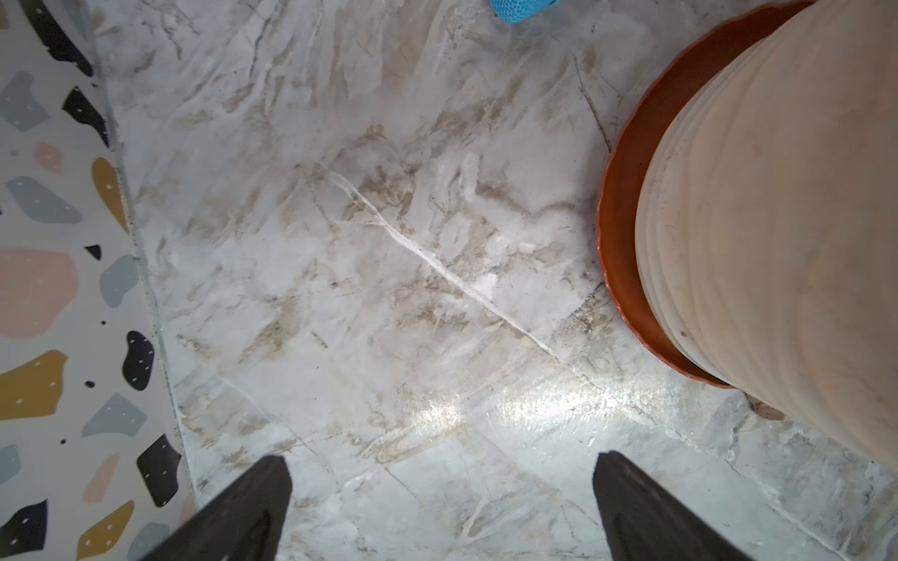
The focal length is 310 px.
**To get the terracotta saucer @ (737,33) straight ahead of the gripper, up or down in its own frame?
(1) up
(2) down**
1

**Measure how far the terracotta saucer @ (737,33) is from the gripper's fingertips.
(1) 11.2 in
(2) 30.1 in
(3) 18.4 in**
1

